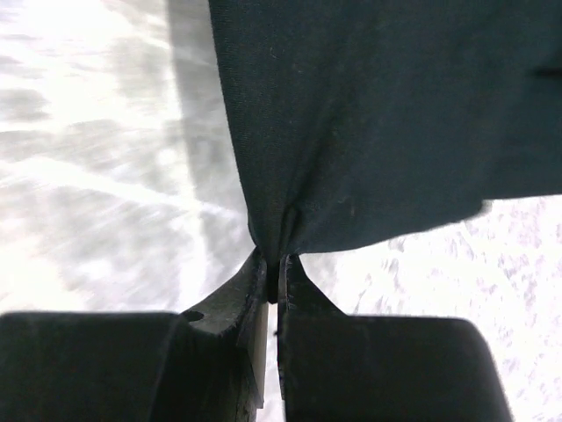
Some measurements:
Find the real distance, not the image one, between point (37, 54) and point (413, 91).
21cm
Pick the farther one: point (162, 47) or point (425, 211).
point (425, 211)
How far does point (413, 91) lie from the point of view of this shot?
22cm
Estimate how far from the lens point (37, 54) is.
16cm
